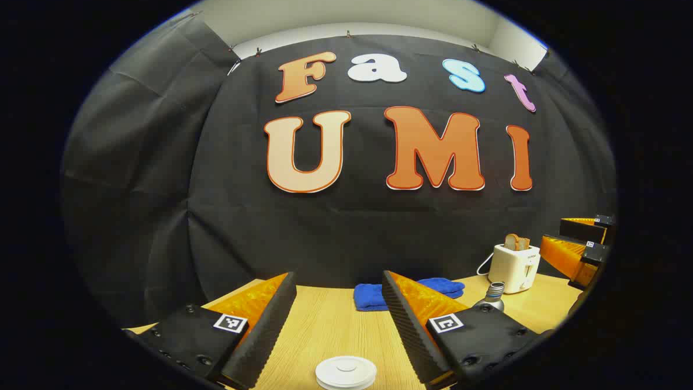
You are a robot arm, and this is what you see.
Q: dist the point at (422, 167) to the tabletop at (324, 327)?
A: 59.2 centimeters
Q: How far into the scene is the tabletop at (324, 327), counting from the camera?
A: 34.6 centimeters
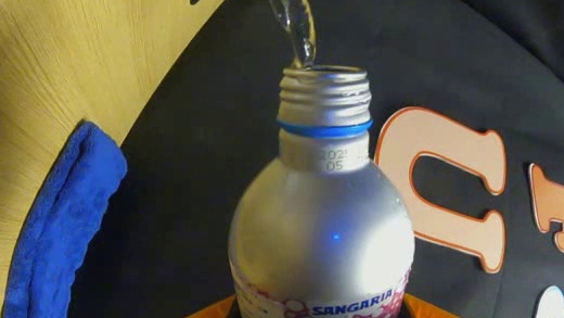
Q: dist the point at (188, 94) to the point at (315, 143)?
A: 48.9 centimeters
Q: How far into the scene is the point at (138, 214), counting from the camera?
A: 46.9 centimeters
